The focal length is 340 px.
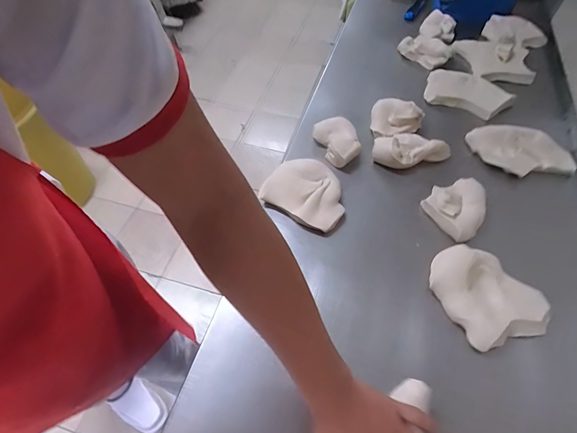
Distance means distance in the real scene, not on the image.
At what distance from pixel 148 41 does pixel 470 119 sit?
79.4 cm

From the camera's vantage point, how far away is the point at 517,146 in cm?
71.9

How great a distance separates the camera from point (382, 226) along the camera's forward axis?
64.2 cm

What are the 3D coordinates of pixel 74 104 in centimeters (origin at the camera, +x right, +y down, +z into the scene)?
(-13.0, -6.8, 20.6)

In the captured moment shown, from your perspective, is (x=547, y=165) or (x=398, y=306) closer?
(x=398, y=306)

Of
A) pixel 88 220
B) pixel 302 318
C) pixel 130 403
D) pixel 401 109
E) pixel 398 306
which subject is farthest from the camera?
pixel 130 403

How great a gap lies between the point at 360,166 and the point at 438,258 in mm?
259

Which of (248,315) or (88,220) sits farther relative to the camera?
(88,220)

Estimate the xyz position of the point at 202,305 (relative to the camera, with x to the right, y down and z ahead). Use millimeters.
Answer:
(-350, 364, 1389)

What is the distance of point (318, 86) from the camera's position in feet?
7.310

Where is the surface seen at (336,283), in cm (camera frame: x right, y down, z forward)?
(8.6, 11.8, 60.4)

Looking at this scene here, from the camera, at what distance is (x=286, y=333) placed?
0.359 meters

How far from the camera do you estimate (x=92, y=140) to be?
221mm

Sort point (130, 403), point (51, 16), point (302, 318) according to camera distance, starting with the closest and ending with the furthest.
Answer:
point (51, 16)
point (302, 318)
point (130, 403)

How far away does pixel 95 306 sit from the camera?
1.427 feet

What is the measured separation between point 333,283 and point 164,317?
0.307 metres

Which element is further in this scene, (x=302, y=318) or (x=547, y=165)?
(x=547, y=165)

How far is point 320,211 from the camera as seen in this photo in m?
0.635

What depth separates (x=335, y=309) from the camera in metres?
0.590

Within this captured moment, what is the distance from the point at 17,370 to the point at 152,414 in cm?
95.0

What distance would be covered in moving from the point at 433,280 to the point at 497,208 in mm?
277

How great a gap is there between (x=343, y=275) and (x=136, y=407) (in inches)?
37.99

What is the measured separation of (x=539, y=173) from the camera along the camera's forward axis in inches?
28.10
